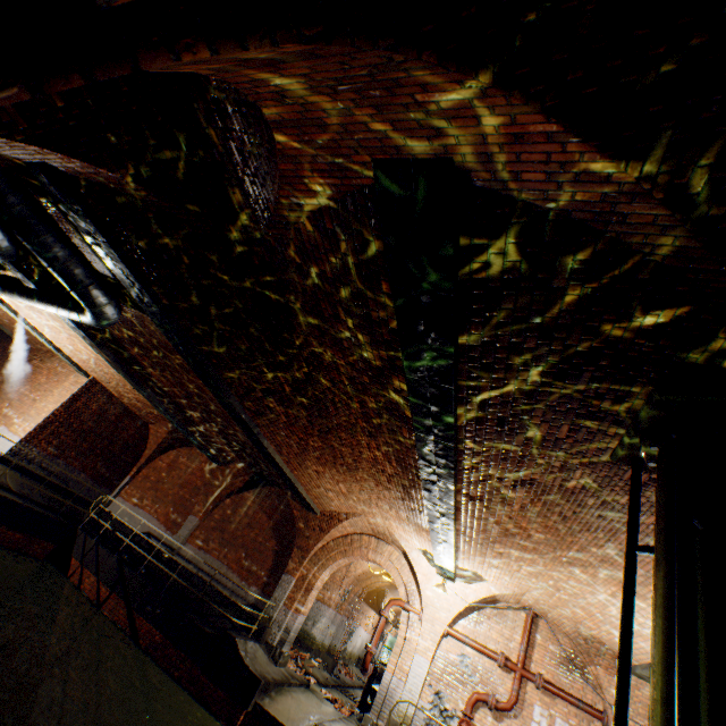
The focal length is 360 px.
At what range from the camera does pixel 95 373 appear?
14469 mm

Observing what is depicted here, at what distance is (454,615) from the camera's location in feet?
36.1

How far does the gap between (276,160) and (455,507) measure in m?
6.16

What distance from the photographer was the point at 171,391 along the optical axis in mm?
11320

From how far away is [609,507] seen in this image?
504 centimetres

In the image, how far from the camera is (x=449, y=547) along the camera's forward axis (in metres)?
8.37

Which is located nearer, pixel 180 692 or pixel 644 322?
pixel 644 322

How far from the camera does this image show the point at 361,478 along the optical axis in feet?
30.3

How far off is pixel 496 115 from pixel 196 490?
1777 centimetres

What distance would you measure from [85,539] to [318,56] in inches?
666

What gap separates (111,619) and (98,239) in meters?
11.8

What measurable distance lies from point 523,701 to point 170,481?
50.1 feet

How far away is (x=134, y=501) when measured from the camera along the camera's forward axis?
53.3 ft

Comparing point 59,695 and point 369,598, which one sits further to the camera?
point 369,598

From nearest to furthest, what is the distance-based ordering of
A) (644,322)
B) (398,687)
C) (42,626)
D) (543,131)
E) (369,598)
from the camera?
(543,131), (644,322), (398,687), (42,626), (369,598)

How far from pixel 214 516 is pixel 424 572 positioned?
887 cm

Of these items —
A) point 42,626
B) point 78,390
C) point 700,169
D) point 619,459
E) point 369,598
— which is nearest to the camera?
point 700,169

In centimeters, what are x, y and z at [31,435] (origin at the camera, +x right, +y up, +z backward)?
(-1215, -264, -1329)

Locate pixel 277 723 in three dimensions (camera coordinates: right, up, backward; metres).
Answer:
(-2.11, -8.86, -8.93)

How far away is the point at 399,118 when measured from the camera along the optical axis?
6.19 ft

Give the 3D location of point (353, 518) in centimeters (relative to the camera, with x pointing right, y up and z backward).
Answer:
(-33, -536, -1248)

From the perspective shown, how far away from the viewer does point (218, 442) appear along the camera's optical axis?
1371 cm

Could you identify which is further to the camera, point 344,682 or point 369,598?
point 369,598
